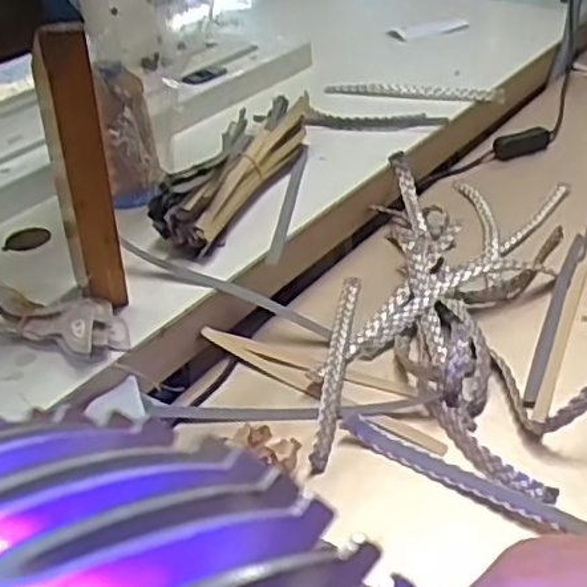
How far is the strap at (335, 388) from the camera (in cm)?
52.9
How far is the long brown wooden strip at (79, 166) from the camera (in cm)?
49.3
